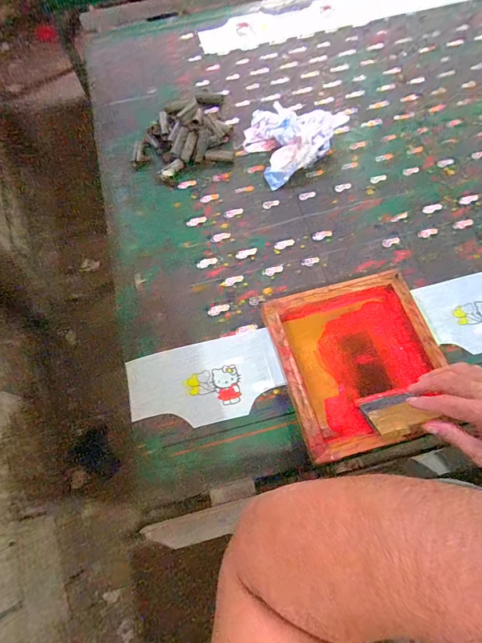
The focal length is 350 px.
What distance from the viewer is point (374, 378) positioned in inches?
22.10

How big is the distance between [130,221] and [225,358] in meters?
0.356

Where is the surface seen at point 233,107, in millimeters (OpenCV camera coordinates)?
(-17, -511, 831)

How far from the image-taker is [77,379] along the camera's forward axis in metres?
1.521

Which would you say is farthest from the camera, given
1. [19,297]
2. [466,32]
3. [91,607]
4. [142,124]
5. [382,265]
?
[19,297]

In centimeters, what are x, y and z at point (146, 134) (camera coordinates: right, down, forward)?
(-21.4, -42.3, 78.9)

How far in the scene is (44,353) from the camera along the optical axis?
4.750ft

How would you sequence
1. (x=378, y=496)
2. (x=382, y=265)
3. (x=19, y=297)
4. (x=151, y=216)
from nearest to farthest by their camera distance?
(x=378, y=496) → (x=382, y=265) → (x=151, y=216) → (x=19, y=297)

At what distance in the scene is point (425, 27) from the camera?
93.8 cm

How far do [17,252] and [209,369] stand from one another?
160.0 centimetres

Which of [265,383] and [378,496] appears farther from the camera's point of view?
[265,383]

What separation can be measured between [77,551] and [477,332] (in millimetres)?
1423

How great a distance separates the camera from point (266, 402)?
551mm

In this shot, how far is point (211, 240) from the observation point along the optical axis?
26.85 inches

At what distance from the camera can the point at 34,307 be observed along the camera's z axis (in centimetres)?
150.6

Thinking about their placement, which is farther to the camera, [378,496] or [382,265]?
[382,265]

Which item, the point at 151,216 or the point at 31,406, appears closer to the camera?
the point at 151,216

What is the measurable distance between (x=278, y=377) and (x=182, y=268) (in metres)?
0.273

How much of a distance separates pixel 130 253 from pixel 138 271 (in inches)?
1.70

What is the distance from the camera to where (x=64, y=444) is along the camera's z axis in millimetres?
1365

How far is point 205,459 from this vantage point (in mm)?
535

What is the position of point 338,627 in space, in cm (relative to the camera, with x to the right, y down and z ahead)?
(5.4, 16.9, 19.2)

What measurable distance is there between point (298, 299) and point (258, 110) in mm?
500
